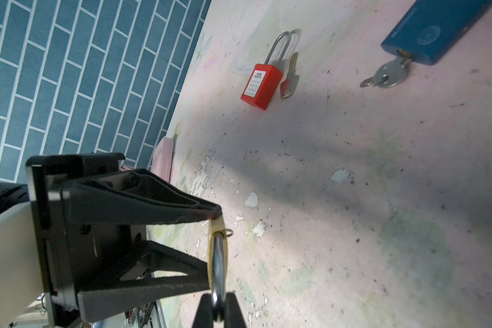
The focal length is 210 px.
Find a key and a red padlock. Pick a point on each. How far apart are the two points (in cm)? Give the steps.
Key: at (393, 72), depth: about 14.8 cm
Red padlock: at (266, 76), depth: about 25.3 cm
Offset in the image plane: about 7.9 cm
Depth offset = 25.3 - 14.8 = 10.5 cm
Total distance = sqrt(offset in the image plane^2 + depth offset^2) = sqrt(7.9^2 + 10.5^2) = 13.1 cm
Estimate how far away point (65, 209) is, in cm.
11.0
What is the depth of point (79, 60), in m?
0.569
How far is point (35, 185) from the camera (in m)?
0.116
